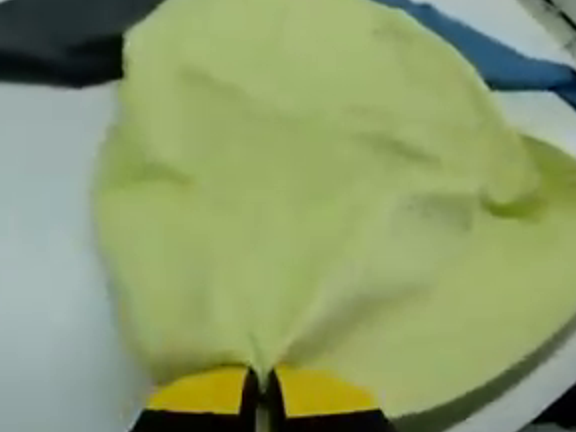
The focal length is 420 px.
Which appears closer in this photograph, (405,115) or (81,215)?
(81,215)

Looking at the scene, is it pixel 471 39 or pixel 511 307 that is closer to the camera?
pixel 511 307

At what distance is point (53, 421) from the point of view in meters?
0.133

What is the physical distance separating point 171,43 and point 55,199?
0.138m

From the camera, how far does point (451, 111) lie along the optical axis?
0.314m

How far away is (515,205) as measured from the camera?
0.876ft

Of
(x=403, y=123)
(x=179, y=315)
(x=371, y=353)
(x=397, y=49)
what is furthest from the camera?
(x=397, y=49)

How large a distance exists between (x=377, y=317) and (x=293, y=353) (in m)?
0.050

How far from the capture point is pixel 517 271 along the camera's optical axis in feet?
0.731

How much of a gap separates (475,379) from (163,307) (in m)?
0.142

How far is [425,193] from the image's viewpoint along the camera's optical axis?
0.763 feet

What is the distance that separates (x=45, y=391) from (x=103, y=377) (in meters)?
0.025

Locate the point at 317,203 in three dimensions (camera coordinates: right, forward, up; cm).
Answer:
(1.4, 20.6, 0.6)

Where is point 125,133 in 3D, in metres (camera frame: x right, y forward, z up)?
(-0.085, 0.207, 0.043)

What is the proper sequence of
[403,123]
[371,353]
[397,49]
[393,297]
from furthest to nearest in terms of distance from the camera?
[397,49] → [403,123] → [393,297] → [371,353]

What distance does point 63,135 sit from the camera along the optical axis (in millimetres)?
205

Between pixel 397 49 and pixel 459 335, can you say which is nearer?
pixel 459 335

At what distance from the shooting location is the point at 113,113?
0.729ft

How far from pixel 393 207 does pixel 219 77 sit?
134mm

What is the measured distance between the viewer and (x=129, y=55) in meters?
0.236

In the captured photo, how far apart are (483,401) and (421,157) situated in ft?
0.509

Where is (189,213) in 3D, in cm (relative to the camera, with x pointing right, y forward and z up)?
(-4.3, 18.1, 0.1)

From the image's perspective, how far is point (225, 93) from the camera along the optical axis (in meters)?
0.249
